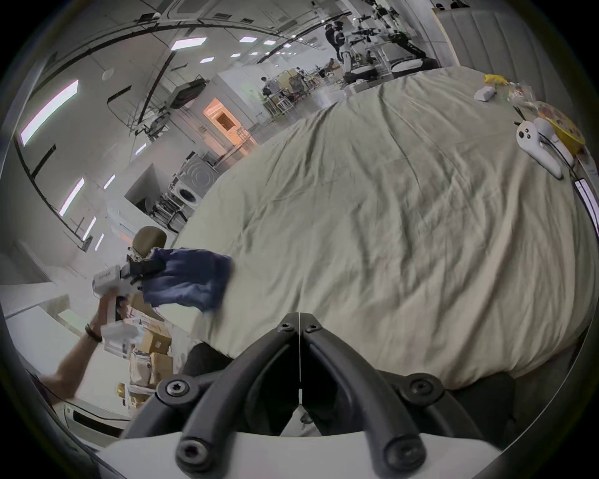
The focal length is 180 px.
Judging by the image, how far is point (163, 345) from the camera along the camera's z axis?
1230mm

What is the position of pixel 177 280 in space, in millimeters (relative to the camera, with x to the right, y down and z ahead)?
(-282, 94, 337)

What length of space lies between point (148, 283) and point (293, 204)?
39.8 cm

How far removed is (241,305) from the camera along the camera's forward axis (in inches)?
12.27

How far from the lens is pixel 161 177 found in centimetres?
539.8

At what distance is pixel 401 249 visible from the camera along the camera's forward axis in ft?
0.670

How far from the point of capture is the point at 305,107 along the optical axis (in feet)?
12.525

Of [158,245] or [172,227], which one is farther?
[172,227]

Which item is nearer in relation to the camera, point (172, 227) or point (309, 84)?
point (172, 227)

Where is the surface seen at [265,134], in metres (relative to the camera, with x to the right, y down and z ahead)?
(-0.973, -2.956, 4.344)

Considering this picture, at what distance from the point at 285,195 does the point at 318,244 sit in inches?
8.10

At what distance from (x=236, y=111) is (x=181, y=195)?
5125 mm

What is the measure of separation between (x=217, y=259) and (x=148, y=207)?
7.962 m

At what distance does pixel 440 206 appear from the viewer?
0.641 ft

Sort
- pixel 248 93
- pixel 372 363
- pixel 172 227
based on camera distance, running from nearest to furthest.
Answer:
1. pixel 372 363
2. pixel 172 227
3. pixel 248 93

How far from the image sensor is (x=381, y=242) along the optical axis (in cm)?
22.7

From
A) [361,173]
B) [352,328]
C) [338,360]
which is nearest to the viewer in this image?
[338,360]

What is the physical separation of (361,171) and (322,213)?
0.404ft

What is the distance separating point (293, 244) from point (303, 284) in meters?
0.090

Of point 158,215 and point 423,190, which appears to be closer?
point 423,190

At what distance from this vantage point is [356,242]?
0.251 meters

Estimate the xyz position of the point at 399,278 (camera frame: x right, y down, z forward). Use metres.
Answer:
(0.118, 0.046, 0.186)

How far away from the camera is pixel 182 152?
5.773 m
